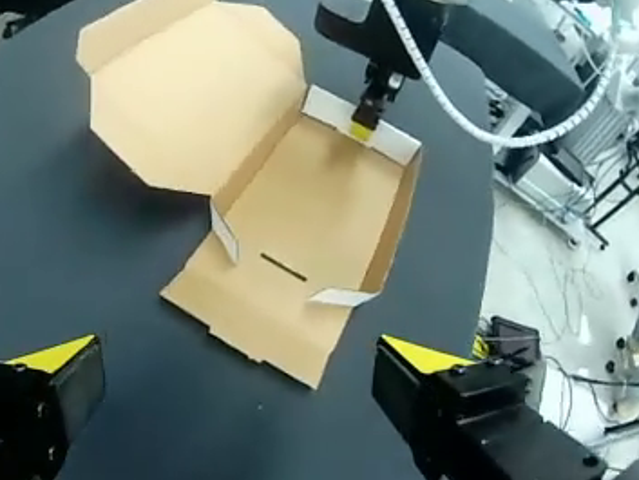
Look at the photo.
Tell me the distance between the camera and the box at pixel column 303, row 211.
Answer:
It's roughly 36.1 cm from the lens.
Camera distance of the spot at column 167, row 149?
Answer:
26.5 cm.
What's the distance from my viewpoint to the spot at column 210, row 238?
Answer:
Approximately 31.4 cm.
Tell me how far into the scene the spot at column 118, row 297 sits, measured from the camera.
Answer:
26.3 cm, roughly.
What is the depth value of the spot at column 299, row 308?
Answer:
31.1 cm.
